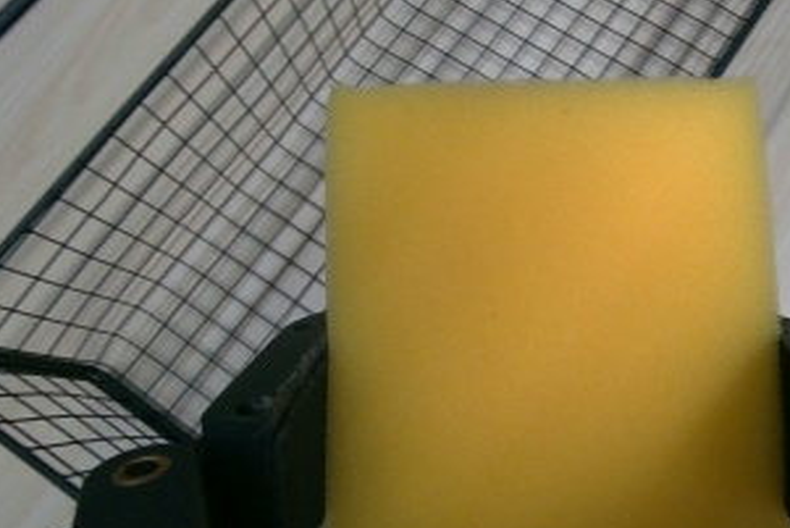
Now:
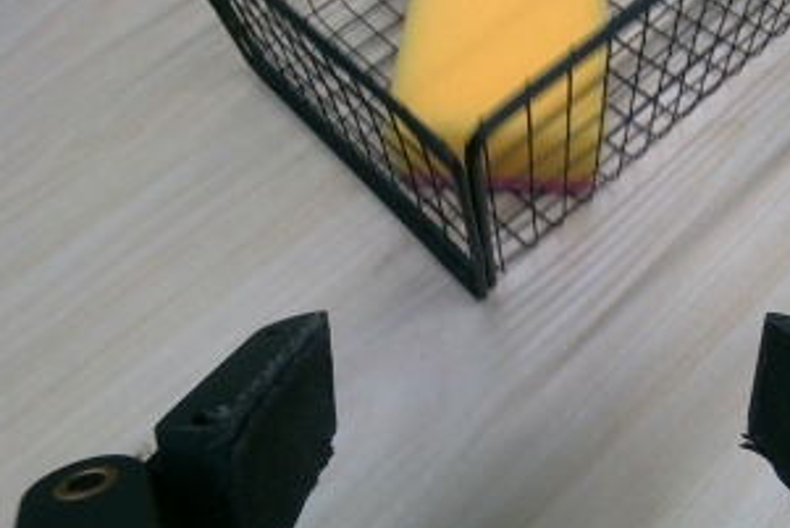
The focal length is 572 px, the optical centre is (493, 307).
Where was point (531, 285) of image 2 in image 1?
out of view
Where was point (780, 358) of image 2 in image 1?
on the gripper
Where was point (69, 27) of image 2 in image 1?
out of view
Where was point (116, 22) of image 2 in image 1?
out of view
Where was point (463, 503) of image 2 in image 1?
out of view
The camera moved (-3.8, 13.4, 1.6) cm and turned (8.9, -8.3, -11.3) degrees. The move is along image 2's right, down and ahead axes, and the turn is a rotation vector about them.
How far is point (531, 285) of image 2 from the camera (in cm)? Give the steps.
Same point in image 1: out of view, so can't triangulate
Depth by eye ≈ 19.1 cm
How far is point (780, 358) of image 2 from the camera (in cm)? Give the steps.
Same point in image 1: it moves with the camera, so can't triangulate
Depth by eye ≈ 8.8 cm
